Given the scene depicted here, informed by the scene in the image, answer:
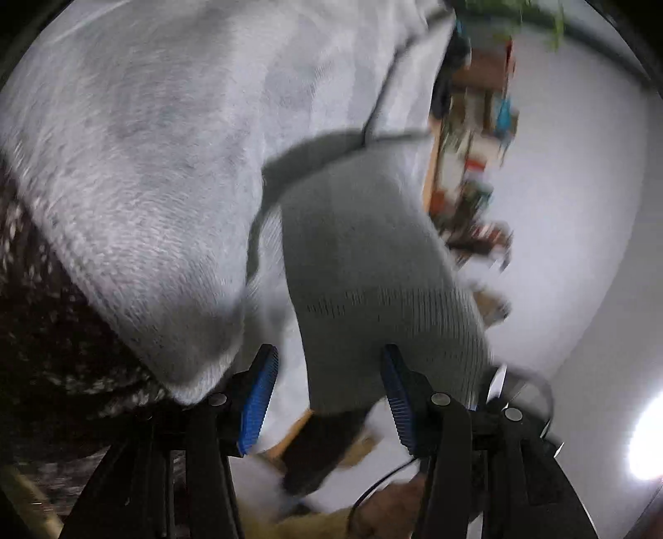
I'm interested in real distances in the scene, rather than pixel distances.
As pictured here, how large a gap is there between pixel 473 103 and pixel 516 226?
1306 millimetres

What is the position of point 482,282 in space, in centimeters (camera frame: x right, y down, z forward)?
(177.3, -2.2, 256.8)

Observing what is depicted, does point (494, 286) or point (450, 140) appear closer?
point (450, 140)

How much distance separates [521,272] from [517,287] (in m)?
0.200

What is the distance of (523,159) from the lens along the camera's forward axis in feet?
5.526

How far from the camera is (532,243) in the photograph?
6.633 feet

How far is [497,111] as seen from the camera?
1.368 m

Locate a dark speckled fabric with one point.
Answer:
[50,332]

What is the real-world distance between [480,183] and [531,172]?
58.5cm

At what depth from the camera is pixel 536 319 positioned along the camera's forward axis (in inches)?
91.44

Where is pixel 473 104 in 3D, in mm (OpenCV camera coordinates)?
(1192, -1487, 1450)

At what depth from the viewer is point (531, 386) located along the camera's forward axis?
8.640ft

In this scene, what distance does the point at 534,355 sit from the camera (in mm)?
2497

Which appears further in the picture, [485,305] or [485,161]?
[485,305]

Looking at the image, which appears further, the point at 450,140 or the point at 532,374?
the point at 532,374

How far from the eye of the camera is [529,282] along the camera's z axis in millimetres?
2214

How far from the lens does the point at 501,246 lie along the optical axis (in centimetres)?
192.2

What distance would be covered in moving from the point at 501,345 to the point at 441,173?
2.332 meters
